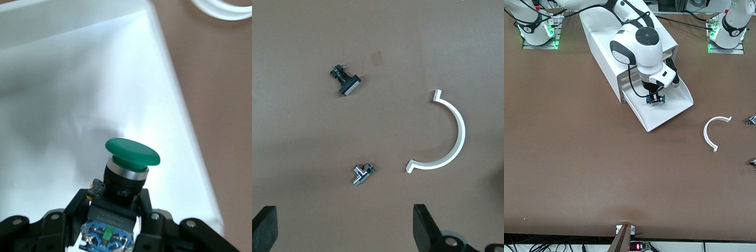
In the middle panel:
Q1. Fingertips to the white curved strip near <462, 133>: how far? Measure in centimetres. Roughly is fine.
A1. The white curved strip near <462, 133> is 41 centimetres away.

